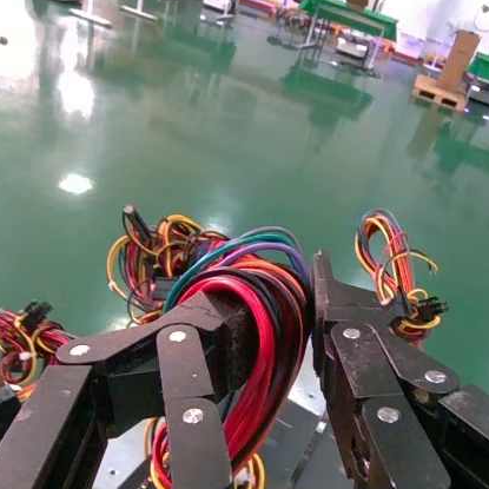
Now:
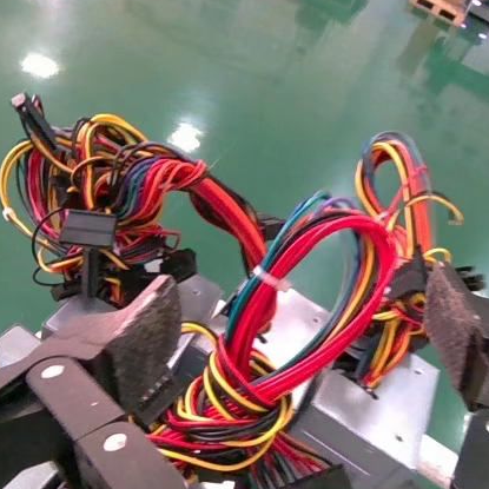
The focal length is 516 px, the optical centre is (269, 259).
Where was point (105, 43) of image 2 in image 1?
[139, 159]
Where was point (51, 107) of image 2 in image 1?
[94, 220]
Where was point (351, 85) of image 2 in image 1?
[366, 174]
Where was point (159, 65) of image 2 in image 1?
[188, 174]
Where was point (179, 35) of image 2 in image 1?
[204, 146]
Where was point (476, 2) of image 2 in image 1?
[475, 89]
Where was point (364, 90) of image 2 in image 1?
[379, 177]
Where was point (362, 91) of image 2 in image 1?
[377, 178]
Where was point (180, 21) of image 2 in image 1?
[204, 134]
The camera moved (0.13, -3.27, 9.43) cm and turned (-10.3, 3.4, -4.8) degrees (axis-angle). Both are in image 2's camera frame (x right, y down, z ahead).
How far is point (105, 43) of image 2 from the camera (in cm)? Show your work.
Same point in image 1: (139, 159)
Lens distortion: small
Corrected for the turn = (139, 159) rotated by (10.3, -3.4, 4.8) degrees = (111, 43)
Parallax in x = 111 - 105 = 6 px, too small to triangulate
Depth ≈ 239.4 cm
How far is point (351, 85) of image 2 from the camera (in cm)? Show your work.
Same point in image 1: (366, 174)
Lens distortion: small
Corrected for the turn = (366, 174) rotated by (10.3, -3.4, 4.8) degrees = (349, 84)
Parallax in x = 349 - 351 = -2 px, too small to triangulate
Depth ≈ 310.5 cm
